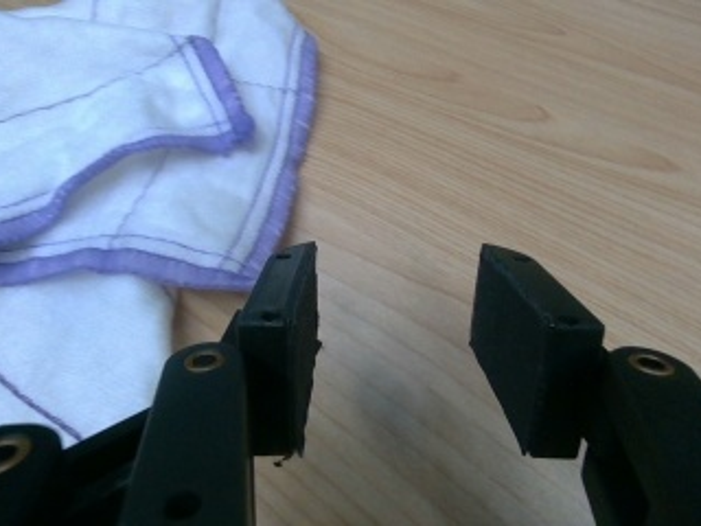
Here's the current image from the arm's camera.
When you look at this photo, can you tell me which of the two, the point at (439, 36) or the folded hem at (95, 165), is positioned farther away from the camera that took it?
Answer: The point at (439, 36).
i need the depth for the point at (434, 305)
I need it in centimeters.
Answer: 14.4 centimeters.
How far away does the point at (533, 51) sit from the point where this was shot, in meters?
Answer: 0.218 meters.
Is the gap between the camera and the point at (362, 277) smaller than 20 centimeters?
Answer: Yep.
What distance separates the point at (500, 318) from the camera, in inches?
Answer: 3.5 inches.
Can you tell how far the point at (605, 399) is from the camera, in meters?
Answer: 0.069 meters.
